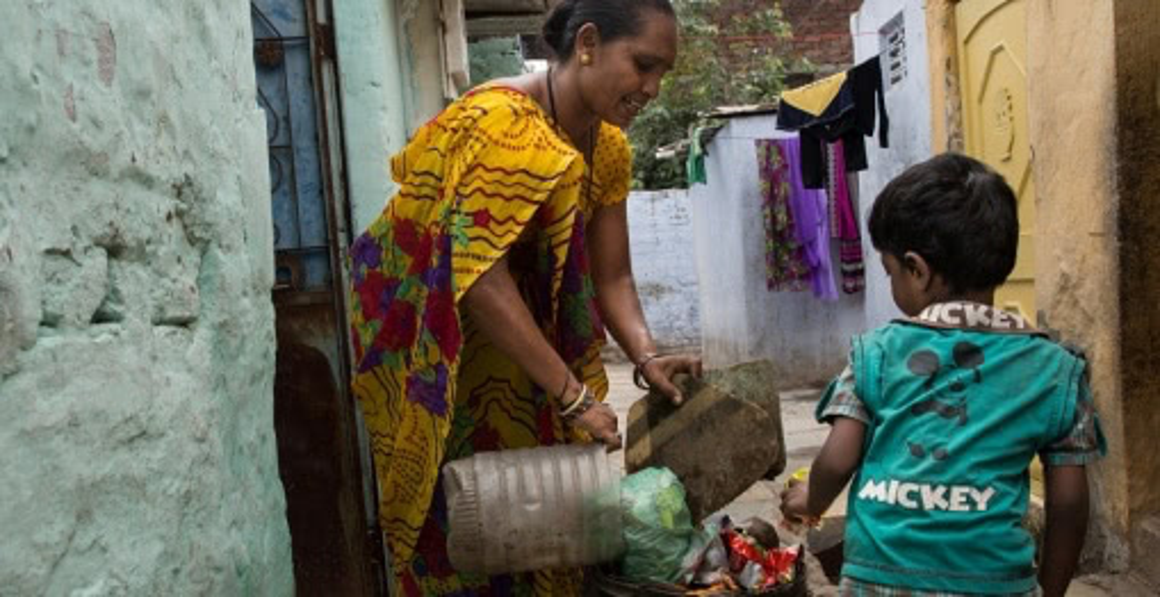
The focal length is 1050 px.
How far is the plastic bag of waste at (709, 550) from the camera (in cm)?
200.2
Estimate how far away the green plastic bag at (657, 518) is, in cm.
192.4
